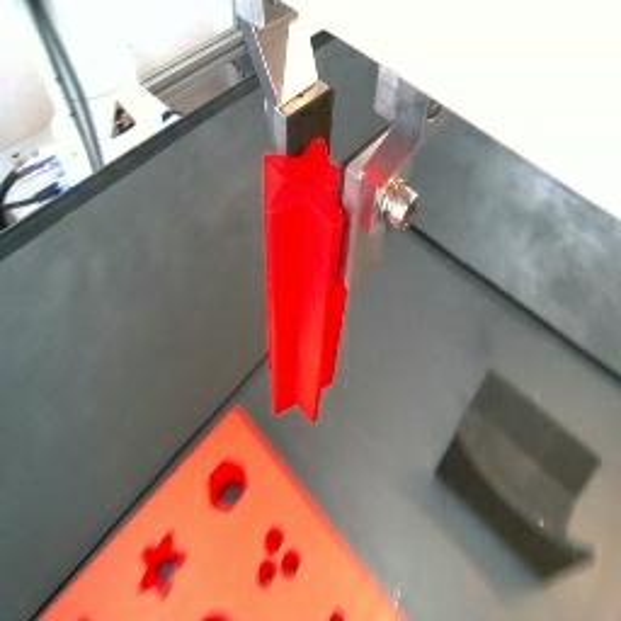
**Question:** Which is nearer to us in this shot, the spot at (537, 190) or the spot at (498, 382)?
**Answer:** the spot at (498, 382)

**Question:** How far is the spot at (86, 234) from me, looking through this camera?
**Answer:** 356 mm

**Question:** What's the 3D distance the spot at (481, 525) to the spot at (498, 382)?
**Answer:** 116 mm

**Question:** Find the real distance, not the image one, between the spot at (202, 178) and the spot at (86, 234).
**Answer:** 126 mm

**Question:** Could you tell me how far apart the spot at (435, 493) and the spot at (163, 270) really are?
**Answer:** 333 mm

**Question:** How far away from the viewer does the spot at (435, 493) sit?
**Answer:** 394 mm

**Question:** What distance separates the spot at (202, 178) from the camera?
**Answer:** 419 mm

